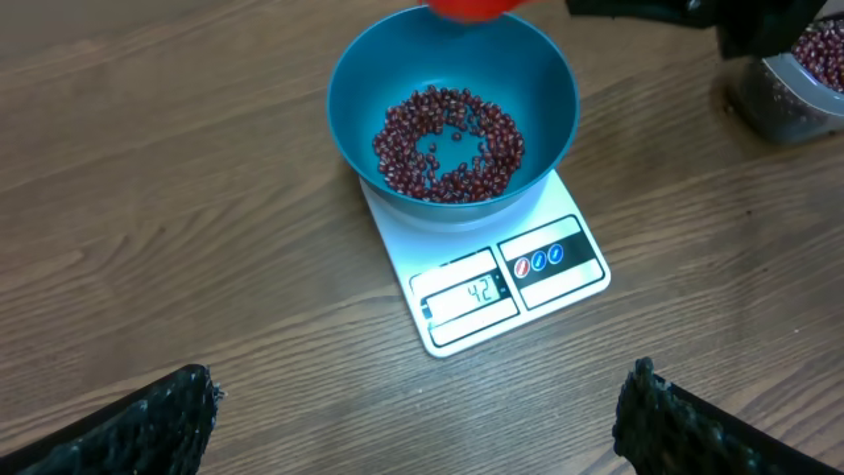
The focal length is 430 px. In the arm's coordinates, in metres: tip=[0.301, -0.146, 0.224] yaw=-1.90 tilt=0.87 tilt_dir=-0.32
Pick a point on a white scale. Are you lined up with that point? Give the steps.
White scale: at (554, 276)
Where the gripper would land if it went straight down: (425, 414)
Gap right in the image: about 0.097 m
Gap up in the image: about 0.097 m
Image right, in the arm's axes = (cos(yaw), sin(yaw)) = (cos(-1.90), sin(-1.90)) = (-0.323, -0.946)
Image up, in the arm's axes = (-sin(yaw), cos(yaw)) = (0.946, -0.323)
Move = gap right * image right + gap up * image up = 0.097 * (-0.323, -0.946) + 0.097 * (0.946, -0.323) = (0.060, -0.123) m
Target = tip + move = (0.301, -0.146) + (0.060, -0.123) = (0.361, -0.269) m
Length of the move = sqrt(0.060^2 + (-0.123)^2) = 0.137 m
Lined up (within 0.02 m)? 0.137 >= 0.02, so no
